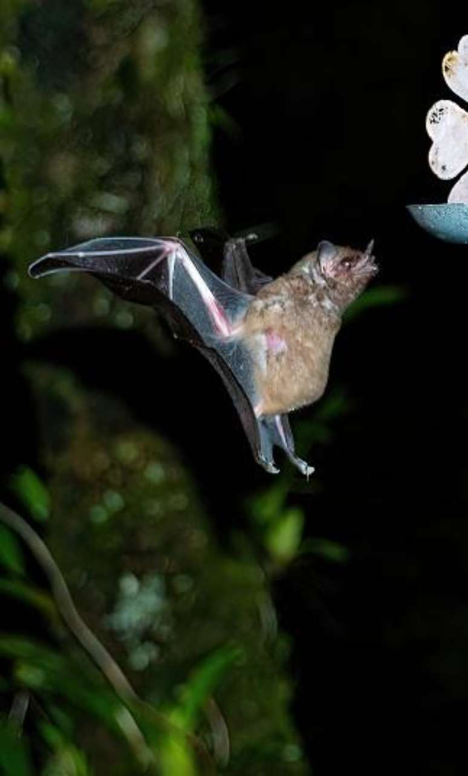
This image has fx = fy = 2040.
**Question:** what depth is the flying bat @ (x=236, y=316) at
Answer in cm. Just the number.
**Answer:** 65.8

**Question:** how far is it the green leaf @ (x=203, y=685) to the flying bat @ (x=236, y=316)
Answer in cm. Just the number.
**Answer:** 44.5

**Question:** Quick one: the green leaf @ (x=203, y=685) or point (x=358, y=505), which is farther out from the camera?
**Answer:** point (x=358, y=505)

